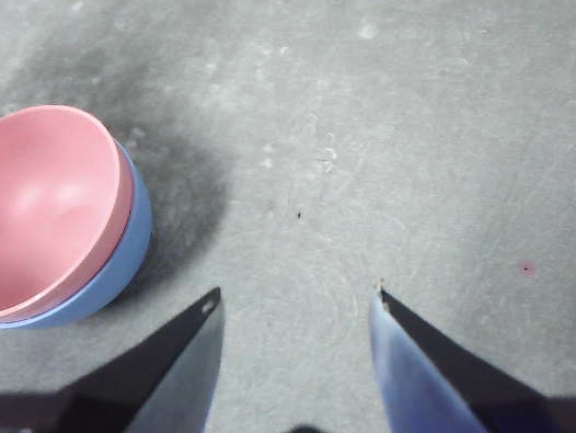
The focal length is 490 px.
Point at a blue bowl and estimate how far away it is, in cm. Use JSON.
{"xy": [115, 265], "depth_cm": 29.6}
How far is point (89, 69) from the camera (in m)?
0.488
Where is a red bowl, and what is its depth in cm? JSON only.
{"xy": [27, 207], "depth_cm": 38.2}
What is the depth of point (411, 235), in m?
0.349
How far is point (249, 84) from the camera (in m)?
0.440
